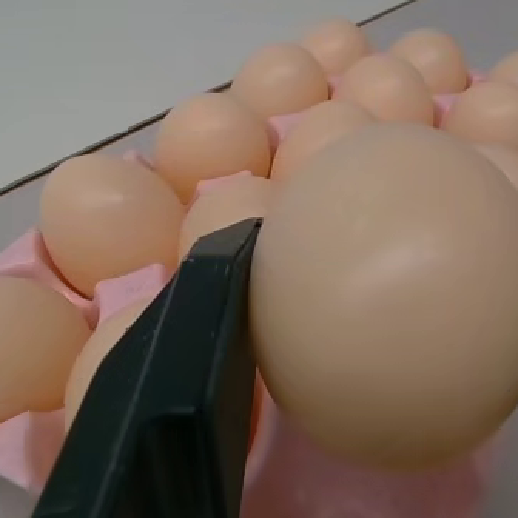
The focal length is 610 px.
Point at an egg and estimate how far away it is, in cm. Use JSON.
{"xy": [398, 275], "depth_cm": 7.3}
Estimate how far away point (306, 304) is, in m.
0.076
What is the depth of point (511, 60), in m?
0.246
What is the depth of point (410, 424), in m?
0.073
